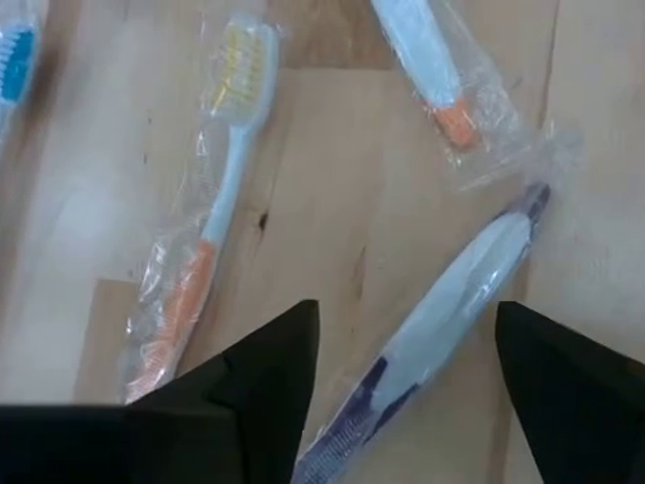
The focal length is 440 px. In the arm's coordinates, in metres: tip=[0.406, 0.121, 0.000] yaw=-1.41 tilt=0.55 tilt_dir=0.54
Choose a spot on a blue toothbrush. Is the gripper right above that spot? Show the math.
Blue toothbrush: at (10, 51)
Where the gripper would land: (410, 317)
Offset right in the picture ≈ -0.132 m
Offset up in the picture ≈ 0.086 m
Picture right, in the arm's axes = (cos(yaw), sin(yaw)) = (cos(-1.41), sin(-1.41)) = (0.160, -0.987)
Picture up, in the arm's axes = (-sin(yaw), cos(yaw)) = (0.987, 0.160)
Move = offset right * picture right + offset up * picture up = -0.132 * (0.160, -0.987) + 0.086 * (0.987, 0.160) = (0.064, 0.144) m
Target = tip + move = (0.406, 0.121) + (0.064, 0.144) = (0.470, 0.265) m
Distance to move = sqrt(0.064^2 + 0.144^2) = 0.158 m
Lined up (within 0.02 m)? 0.158 >= 0.02, so no
